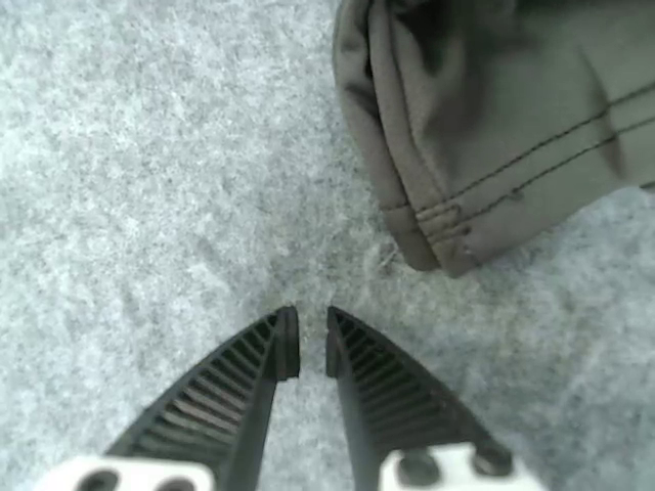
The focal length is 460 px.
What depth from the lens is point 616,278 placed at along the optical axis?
0.406 ft

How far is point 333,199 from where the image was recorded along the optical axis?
0.412ft

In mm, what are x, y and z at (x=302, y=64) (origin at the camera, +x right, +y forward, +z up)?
(-6, 124, 49)

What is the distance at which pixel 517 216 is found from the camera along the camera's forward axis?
0.380ft

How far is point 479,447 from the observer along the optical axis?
74mm

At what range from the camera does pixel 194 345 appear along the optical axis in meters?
0.129

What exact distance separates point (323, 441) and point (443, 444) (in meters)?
0.058

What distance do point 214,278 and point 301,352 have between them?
0.103 feet

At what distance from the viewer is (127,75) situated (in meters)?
0.126

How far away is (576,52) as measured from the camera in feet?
0.379

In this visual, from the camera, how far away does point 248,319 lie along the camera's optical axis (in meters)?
0.128

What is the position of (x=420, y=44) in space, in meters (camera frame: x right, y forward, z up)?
(0.023, 0.113, 0.049)

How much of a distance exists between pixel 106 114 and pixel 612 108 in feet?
0.432

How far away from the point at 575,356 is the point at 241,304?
9.2cm

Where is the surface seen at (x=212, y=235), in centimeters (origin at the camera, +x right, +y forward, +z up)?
(-3.1, 12.7, 0.3)

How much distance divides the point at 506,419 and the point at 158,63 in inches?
5.35

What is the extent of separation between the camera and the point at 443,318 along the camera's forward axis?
0.126m

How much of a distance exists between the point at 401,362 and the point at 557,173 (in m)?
0.063
